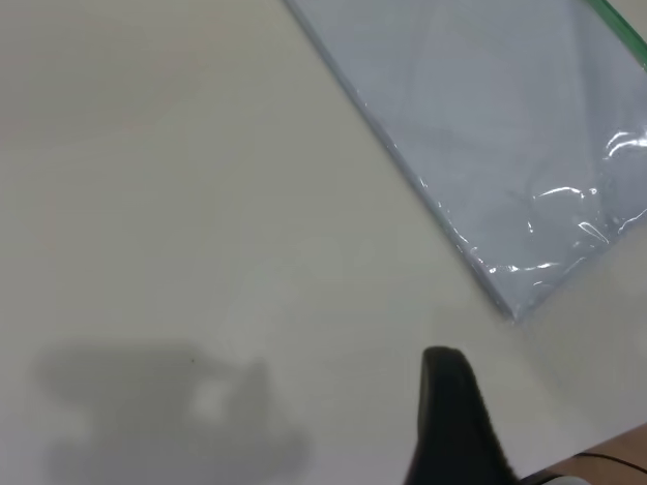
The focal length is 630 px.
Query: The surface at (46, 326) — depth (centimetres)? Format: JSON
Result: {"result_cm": 40.0}
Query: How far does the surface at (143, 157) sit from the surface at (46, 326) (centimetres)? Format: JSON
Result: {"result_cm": 12.7}
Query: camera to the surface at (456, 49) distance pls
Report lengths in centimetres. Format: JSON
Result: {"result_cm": 51.1}
